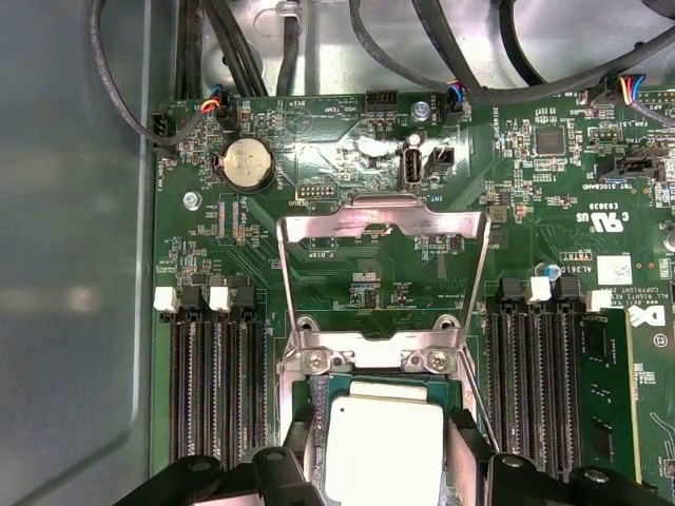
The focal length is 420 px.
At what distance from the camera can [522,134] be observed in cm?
16.8

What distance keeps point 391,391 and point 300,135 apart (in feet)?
0.353

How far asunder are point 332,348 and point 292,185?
0.067 metres

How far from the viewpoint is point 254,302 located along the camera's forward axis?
0.503 ft

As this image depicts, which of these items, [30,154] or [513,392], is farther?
[513,392]

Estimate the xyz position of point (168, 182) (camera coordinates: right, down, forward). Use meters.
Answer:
(-0.069, -0.032, 0.173)

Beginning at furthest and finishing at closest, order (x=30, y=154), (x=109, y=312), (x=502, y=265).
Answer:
(x=502, y=265) > (x=109, y=312) > (x=30, y=154)

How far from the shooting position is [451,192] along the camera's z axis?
0.168 meters

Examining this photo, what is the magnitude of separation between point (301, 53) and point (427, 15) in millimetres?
85

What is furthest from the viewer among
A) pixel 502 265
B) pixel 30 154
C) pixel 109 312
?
pixel 502 265

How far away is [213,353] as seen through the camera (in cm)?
16.3

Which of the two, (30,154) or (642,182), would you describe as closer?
(30,154)

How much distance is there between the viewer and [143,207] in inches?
6.58

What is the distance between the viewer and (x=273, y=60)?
19.4 centimetres

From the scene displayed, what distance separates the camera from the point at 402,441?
5.84 inches

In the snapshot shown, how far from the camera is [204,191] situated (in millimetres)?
172

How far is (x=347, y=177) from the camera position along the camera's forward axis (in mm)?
170

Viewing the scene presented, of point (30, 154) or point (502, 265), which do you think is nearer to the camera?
point (30, 154)

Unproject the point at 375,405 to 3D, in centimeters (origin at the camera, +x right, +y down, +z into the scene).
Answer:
(1.5, 5.2, 15.0)

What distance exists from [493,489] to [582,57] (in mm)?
183

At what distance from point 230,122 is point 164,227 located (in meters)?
0.051

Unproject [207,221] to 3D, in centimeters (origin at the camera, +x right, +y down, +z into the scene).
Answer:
(-5.2, -1.6, 17.1)
